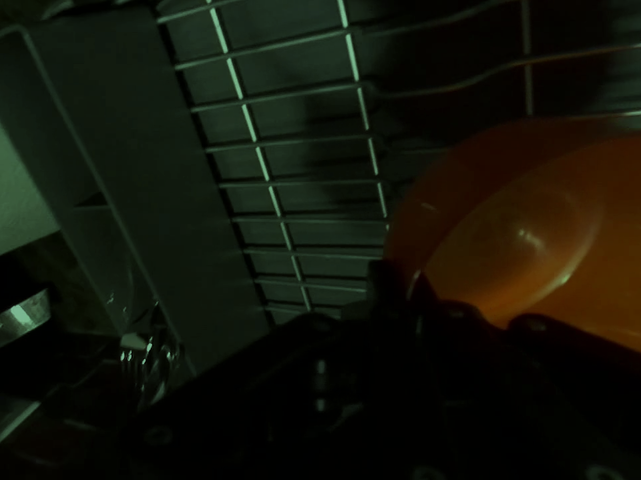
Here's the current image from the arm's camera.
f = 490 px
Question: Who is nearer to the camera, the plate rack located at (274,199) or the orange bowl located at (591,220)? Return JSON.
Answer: {"result": "orange bowl"}

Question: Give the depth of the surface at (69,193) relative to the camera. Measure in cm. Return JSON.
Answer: {"result_cm": 30.2}

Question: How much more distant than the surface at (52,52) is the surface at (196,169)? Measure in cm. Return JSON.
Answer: {"result_cm": 11.1}

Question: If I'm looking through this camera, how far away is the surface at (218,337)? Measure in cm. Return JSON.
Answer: {"result_cm": 37.3}

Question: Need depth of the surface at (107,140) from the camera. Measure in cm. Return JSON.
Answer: {"result_cm": 27.4}

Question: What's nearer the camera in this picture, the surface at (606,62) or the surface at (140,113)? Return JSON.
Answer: {"result": "surface at (606,62)"}

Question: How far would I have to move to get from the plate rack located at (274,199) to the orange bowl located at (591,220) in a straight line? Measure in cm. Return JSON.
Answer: {"result_cm": 23.1}

